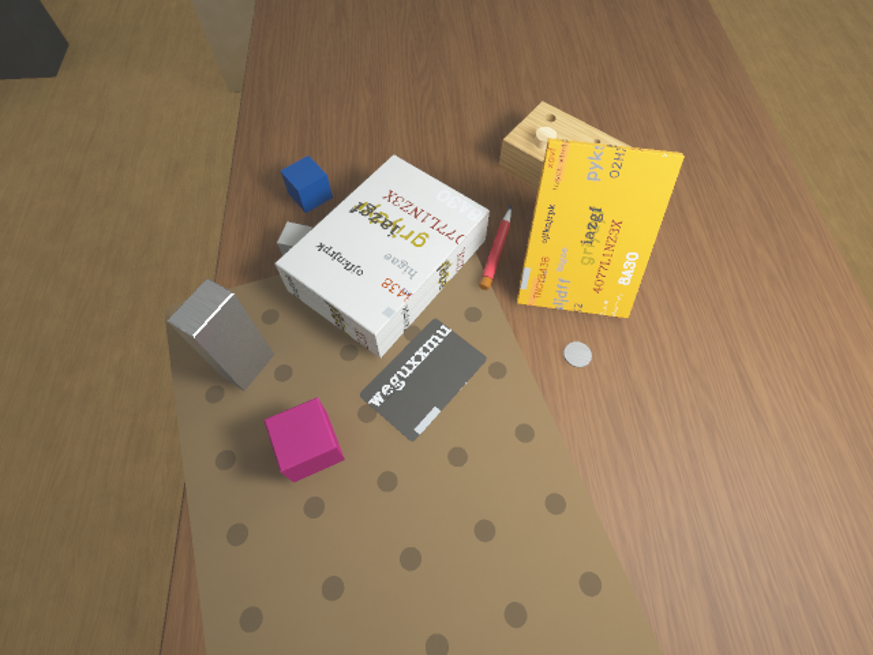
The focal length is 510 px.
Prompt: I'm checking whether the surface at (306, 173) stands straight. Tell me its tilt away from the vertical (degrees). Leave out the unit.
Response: 90

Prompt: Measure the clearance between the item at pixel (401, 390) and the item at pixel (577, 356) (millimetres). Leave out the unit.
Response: 59

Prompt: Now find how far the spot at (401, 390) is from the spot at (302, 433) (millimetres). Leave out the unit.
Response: 82

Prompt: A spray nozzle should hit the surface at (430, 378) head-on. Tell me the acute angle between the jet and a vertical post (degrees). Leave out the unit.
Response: 0

